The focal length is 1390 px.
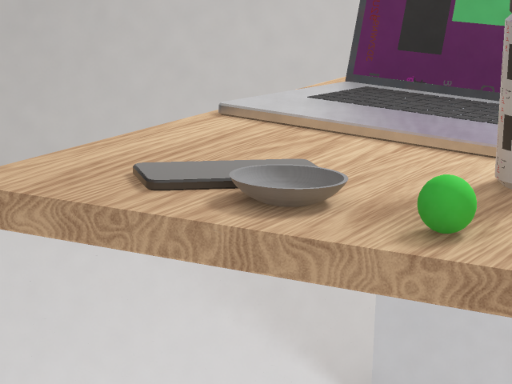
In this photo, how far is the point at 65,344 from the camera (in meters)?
2.812

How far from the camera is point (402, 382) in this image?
2.461 m

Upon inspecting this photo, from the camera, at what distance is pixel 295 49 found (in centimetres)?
404.3

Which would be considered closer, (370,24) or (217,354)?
(370,24)

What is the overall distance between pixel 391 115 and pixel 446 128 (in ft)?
0.256

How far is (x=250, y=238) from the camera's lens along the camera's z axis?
93.5cm

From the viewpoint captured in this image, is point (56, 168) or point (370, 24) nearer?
point (56, 168)

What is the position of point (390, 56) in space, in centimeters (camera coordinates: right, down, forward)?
(14.9, -15.0, 153.7)

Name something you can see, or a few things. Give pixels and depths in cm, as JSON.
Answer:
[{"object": "ball", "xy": [446, 204], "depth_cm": 91.8}]

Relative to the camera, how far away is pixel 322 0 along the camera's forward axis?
13.116ft

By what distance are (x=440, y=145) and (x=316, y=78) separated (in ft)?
9.269

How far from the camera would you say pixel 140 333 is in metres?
2.895

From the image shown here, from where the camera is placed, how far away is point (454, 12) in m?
1.495

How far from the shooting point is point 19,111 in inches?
167.86

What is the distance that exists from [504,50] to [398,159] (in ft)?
0.514

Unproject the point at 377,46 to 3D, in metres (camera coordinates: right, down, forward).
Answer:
(0.135, -0.161, 1.548)

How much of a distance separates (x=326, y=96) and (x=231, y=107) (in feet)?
0.390

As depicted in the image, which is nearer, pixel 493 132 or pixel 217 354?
pixel 493 132
